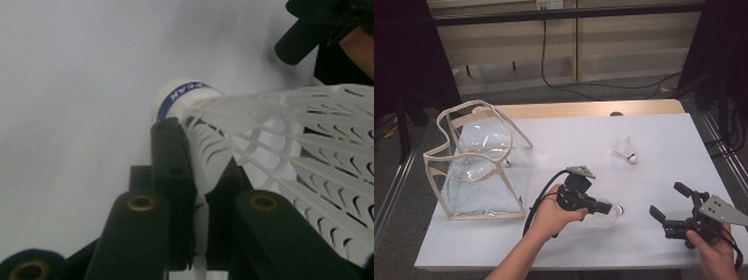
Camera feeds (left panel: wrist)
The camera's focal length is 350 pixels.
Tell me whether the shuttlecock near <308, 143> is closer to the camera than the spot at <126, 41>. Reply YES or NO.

YES

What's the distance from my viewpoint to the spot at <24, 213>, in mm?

148 mm

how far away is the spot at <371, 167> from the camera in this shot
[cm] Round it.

14 cm

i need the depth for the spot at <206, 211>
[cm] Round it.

8 cm

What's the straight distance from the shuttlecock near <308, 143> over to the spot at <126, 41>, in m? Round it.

0.13 m

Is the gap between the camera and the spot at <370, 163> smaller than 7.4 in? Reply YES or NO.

YES

